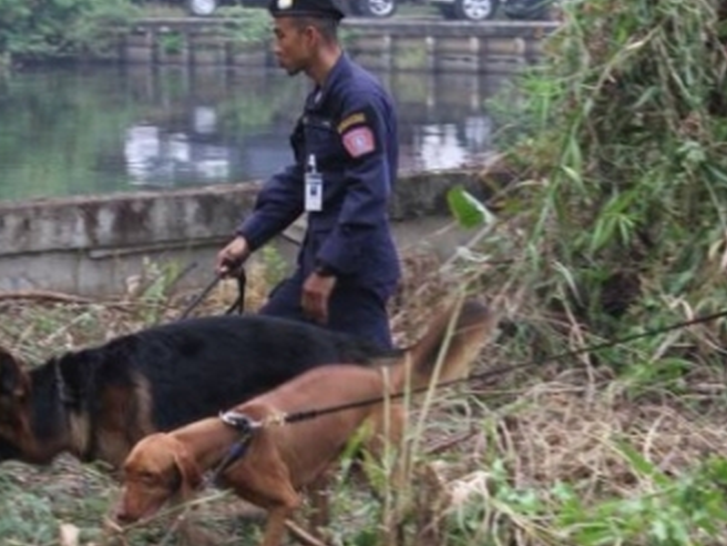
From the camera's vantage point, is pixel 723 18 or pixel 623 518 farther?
pixel 723 18

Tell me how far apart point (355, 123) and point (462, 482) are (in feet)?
7.48

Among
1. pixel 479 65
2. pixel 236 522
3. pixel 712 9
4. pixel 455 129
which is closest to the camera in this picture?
pixel 236 522

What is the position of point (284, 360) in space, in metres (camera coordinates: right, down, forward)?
(-0.26, 0.29, 7.43)

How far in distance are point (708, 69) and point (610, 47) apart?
489 mm

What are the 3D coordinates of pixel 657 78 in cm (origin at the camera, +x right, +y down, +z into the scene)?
(128, -85, 984)

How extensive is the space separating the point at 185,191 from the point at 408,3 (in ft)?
113

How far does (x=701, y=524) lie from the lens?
586cm

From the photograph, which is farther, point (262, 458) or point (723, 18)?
point (723, 18)

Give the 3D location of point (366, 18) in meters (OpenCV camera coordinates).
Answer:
(0.07, -5.00, 44.25)

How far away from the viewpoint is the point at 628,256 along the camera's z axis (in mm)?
9817

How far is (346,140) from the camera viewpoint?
26.5 feet

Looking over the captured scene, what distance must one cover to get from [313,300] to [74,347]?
167 cm

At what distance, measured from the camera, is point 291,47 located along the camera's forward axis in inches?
320

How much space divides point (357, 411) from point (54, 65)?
122 feet

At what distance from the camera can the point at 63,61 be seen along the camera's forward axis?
143ft

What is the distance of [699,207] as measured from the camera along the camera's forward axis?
9.68 meters

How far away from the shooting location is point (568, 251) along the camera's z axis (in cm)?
987

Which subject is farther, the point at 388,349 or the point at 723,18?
the point at 723,18

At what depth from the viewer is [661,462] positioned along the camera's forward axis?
7.28 metres

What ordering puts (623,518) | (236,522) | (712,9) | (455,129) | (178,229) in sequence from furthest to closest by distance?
(455,129) > (178,229) > (712,9) > (236,522) > (623,518)

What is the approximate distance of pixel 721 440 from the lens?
8093 mm

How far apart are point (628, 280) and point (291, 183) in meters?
1.90
